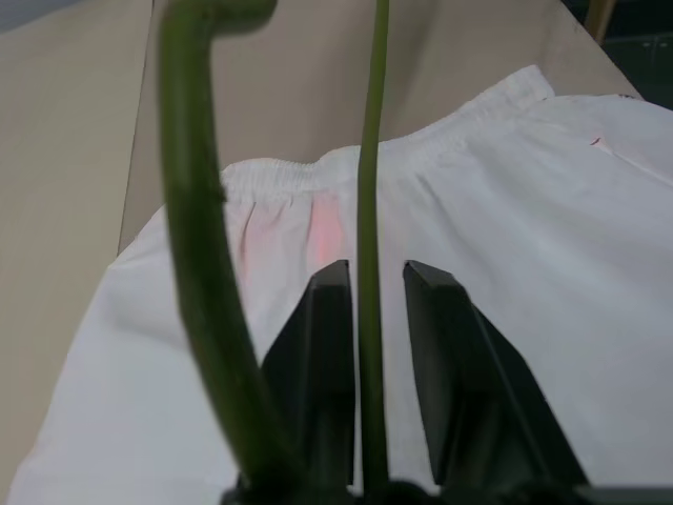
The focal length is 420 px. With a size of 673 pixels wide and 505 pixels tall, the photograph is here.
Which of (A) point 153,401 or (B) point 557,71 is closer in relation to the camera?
(A) point 153,401

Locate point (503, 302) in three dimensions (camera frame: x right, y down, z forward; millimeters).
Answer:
(84, 24, 207)

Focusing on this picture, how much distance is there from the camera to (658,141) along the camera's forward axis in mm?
210

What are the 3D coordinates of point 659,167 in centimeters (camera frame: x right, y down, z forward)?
(17.0, -4.6, 21.3)

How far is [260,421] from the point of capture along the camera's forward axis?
62 millimetres

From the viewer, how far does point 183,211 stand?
6.2 cm

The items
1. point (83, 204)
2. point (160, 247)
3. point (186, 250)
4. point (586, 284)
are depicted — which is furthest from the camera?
point (83, 204)

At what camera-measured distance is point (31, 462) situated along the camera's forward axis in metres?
0.236

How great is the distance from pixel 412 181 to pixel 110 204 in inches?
9.63

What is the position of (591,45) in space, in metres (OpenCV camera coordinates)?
(0.181, -0.148, 0.289)

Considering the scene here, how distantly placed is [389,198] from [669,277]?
0.475ft

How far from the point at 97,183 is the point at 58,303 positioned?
0.114m

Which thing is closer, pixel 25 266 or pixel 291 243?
pixel 291 243

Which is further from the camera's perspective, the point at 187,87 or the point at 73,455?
the point at 73,455

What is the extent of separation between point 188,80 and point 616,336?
0.208 metres

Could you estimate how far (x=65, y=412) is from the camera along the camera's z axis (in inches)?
9.43

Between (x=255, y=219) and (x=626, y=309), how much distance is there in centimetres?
20.4

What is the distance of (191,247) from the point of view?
0.063m

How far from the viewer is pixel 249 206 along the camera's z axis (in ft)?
0.865

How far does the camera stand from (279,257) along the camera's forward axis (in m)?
0.243

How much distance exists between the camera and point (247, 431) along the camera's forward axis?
61mm

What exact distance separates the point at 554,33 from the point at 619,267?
0.656 ft

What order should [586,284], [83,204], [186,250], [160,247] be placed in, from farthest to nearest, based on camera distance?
1. [83,204]
2. [160,247]
3. [586,284]
4. [186,250]
